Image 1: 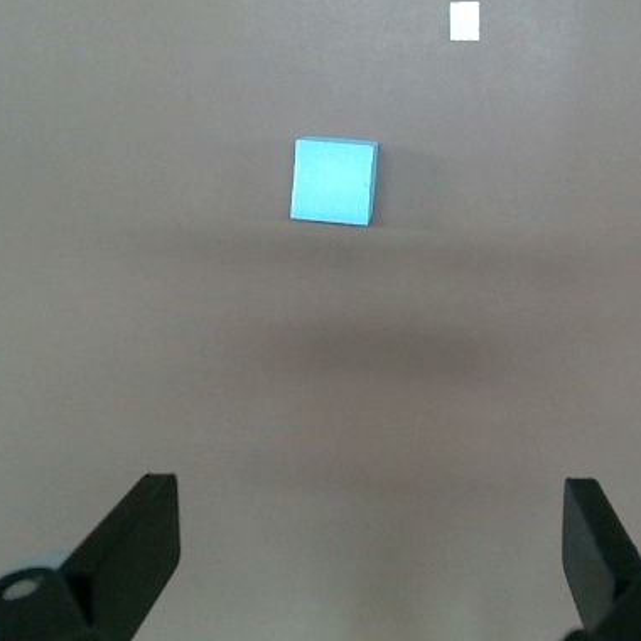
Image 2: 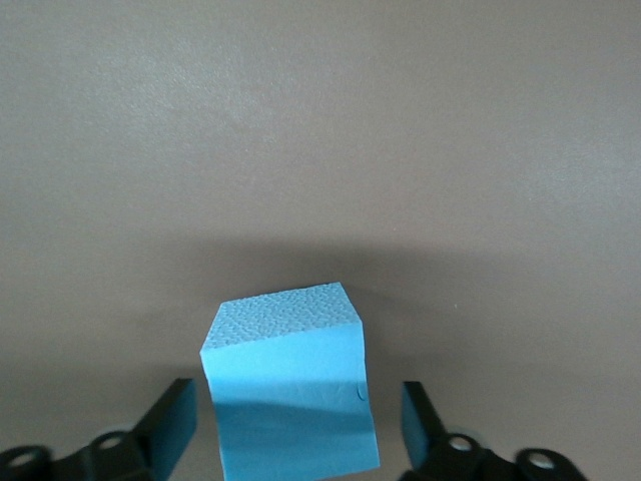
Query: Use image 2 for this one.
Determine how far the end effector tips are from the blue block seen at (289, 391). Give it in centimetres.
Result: Looks like 2.7 centimeters.
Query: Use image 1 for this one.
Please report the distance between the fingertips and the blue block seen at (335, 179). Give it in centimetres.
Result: Something like 36.2 centimeters.
